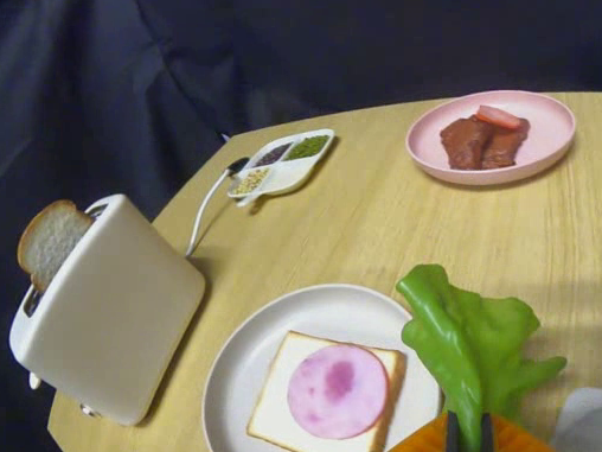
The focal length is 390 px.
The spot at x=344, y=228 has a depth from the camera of 433 millimetres.
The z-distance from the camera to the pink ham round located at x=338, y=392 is 232 millimetres.
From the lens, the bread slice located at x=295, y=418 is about 235 millimetres away.
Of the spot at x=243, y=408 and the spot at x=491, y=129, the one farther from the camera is the spot at x=491, y=129.
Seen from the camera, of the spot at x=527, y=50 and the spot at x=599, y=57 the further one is the spot at x=527, y=50.
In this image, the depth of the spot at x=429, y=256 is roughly 337 millimetres.
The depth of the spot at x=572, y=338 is 208 millimetres.
